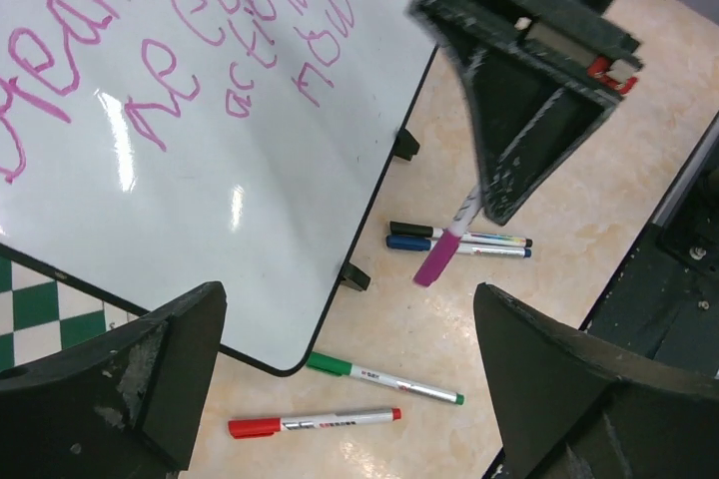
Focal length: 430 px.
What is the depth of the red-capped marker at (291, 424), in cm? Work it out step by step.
Physical span ≈ 14.0 cm
Edge pixels: (229, 430), (400, 416)
Apparent span = √((400 - 229)² + (430 - 416)²) = 172 px
Depth = focal length · physical span / apparent span = 430 · 14.0 / 172 = 35.0 cm
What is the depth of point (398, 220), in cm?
42.8
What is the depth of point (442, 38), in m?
0.191
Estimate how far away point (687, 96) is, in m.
0.514
